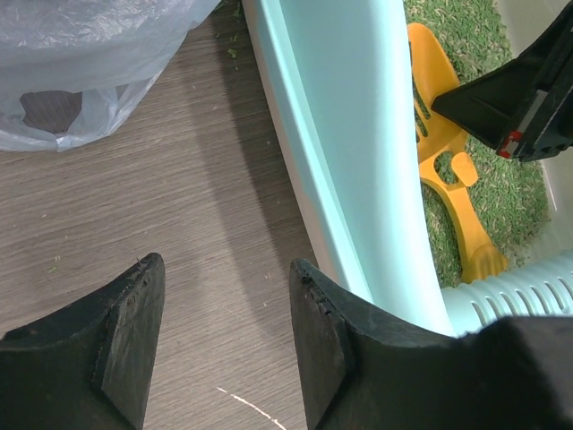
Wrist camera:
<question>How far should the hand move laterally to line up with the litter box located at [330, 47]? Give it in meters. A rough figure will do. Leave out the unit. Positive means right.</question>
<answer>0.06</answer>
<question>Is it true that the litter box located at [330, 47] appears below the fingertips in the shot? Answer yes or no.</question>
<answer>No</answer>
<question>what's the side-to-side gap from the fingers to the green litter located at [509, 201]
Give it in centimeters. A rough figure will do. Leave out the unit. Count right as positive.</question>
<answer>28</answer>
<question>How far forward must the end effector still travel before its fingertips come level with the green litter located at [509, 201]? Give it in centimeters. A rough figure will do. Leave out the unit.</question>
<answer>17</answer>
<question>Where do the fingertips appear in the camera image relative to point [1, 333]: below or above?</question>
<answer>Above</answer>
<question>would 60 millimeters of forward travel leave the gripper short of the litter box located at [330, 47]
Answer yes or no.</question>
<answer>Yes</answer>
